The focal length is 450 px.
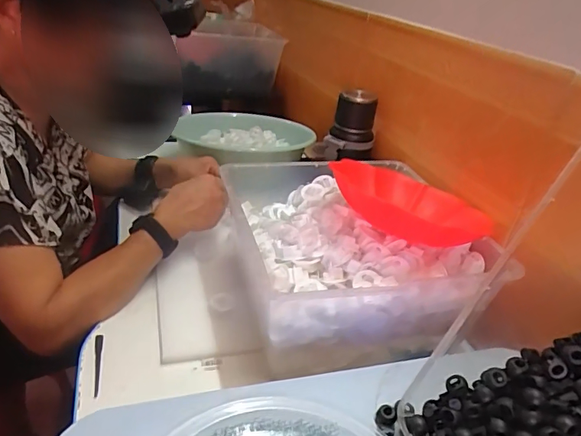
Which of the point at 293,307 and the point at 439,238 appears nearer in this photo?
the point at 293,307

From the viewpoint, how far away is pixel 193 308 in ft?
1.962

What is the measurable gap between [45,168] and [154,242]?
0.656ft

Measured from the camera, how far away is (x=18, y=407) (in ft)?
2.323

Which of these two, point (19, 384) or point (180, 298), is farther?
point (19, 384)

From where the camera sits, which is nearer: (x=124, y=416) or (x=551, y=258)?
(x=124, y=416)

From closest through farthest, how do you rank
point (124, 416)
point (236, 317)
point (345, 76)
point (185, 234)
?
point (124, 416) < point (236, 317) < point (185, 234) < point (345, 76)

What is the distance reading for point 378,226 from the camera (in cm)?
52.5

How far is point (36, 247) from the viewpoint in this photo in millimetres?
537

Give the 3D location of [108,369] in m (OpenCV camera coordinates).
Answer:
(-0.209, 0.174, 0.514)

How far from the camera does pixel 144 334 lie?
559 millimetres

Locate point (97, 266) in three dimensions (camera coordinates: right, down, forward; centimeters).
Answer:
(-25.3, 6.4, 58.9)

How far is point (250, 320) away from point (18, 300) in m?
0.275

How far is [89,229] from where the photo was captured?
813 millimetres

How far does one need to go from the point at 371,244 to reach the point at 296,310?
120mm

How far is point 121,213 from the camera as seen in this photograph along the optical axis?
84.5 cm

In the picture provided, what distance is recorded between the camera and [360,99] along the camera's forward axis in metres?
0.761

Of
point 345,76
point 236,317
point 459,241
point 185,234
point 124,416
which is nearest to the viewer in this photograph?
point 124,416

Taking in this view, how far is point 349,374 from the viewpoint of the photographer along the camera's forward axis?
448 millimetres

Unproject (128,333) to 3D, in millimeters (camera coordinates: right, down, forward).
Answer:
(-202, 144, 563)

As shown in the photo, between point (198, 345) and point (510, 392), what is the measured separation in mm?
343

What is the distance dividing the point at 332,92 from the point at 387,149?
38.8 cm

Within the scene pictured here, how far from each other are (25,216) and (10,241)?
33 mm
